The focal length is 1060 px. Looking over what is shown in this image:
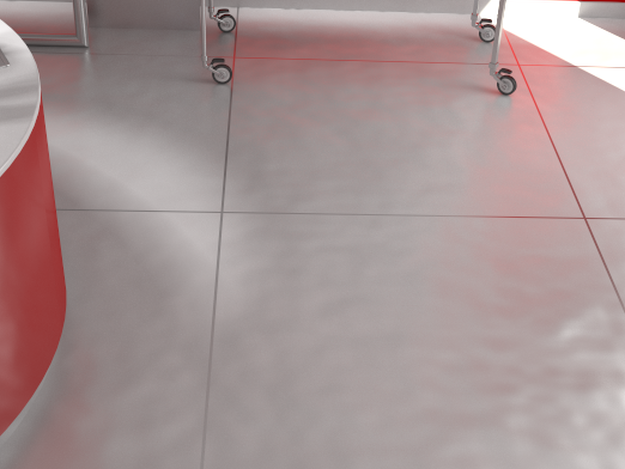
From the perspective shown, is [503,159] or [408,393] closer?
[408,393]

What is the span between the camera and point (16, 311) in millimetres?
3051

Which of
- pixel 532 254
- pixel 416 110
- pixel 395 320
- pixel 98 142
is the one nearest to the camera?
pixel 395 320

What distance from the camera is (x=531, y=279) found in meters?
4.01

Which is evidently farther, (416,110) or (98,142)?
(416,110)

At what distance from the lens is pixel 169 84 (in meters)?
5.29

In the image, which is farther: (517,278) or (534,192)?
(534,192)

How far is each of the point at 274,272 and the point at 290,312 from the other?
0.26 m

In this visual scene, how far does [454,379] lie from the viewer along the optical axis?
11.5 ft

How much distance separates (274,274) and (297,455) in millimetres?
940

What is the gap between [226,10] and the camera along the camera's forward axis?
577 cm

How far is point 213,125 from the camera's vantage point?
4.95 meters

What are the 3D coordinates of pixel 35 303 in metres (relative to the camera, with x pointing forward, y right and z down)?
(3.18, -0.83, 0.21)

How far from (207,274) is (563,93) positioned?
2334 millimetres

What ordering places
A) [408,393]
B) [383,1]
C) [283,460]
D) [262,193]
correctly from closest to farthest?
[283,460], [408,393], [262,193], [383,1]

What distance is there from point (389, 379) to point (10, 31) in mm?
1708

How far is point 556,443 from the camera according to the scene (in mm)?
3282

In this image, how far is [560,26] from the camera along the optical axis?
20.0 feet

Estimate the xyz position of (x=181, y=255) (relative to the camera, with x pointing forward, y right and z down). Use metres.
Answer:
(4.07, -0.50, 0.08)

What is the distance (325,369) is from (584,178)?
1.76 m

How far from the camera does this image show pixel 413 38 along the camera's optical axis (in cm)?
587

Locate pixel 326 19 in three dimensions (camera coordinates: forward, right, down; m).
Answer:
(6.05, 0.08, -1.21)

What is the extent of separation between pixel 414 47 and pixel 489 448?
3027 mm
